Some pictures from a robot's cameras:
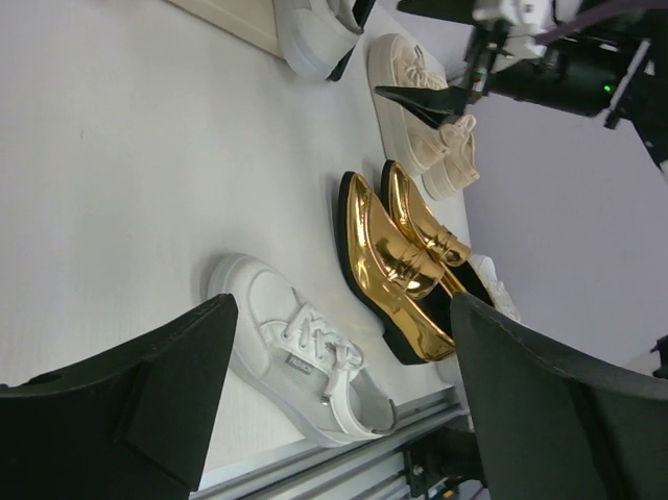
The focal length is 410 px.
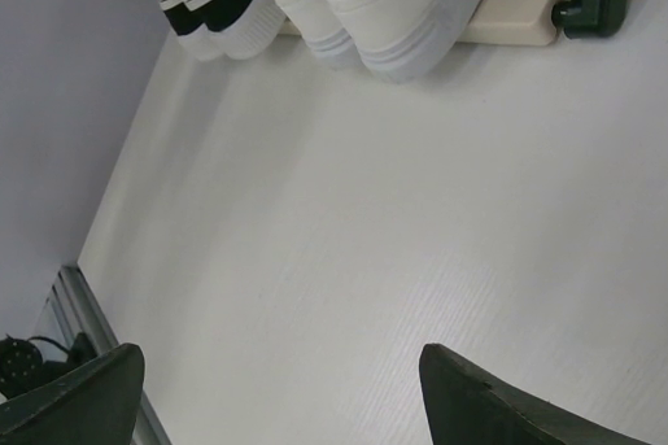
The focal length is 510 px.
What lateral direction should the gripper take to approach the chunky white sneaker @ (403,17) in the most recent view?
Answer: Right.
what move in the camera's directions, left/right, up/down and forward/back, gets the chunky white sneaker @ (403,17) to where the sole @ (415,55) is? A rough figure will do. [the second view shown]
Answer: Right by 12 millimetres; down by 15 millimetres; forward by 19 millimetres.
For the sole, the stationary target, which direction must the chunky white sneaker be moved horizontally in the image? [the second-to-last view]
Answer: Right.
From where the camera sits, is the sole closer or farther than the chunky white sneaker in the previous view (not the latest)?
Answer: Farther.
